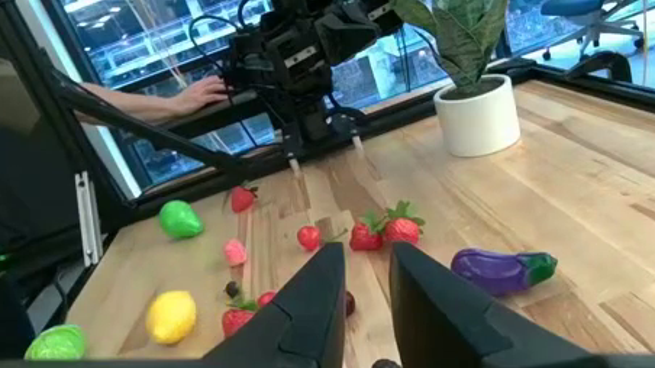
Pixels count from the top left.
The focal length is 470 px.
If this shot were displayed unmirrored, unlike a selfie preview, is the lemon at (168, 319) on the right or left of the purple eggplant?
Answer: left
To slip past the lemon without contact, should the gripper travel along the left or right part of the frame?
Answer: right
